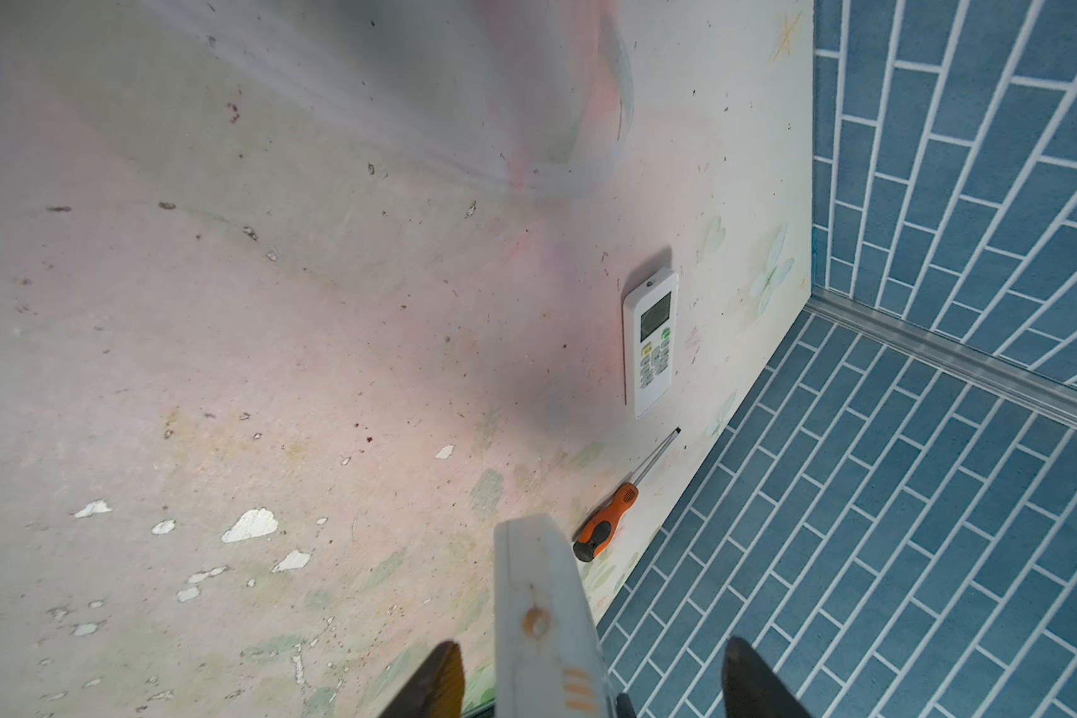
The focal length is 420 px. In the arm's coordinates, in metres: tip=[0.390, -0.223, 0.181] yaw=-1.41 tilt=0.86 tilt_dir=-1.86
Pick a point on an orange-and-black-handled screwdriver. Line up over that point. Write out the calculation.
Orange-and-black-handled screwdriver: pixel (598, 531)
Spot straight below the gripper: (287, 330)
Offset right in the picture ≈ 0.164 m
Offset up in the picture ≈ -0.324 m
Picture right, in the arm's axes = (cos(yaw), sin(yaw)) = (cos(-1.41), sin(-1.41)) = (0.160, -0.987)
Picture up, in the arm's axes = (-sin(yaw), cos(yaw)) = (0.987, 0.160)
Move = offset right · picture right + offset up · picture up = 0.164 · (0.160, -0.987) + (-0.324) · (0.987, 0.160) = (-0.294, -0.214) m
Target = tip + move = (0.390, -0.223) + (-0.294, -0.214) = (0.096, -0.437) m
Distance to move = √((-0.294)² + (-0.214)²) = 0.364 m
Lined up before moving (within 0.02 m)? 0.364 ≥ 0.02, so no
